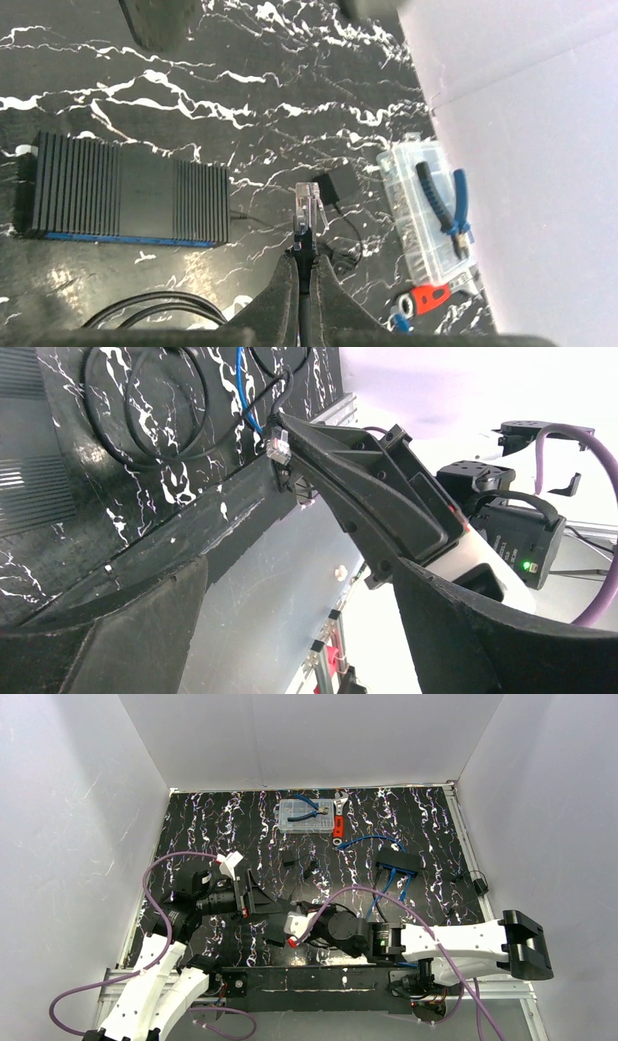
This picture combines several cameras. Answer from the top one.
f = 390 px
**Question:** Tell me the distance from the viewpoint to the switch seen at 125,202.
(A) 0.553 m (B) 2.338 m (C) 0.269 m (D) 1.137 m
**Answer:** (C)

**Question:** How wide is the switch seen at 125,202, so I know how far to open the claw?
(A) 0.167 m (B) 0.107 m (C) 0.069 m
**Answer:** (C)

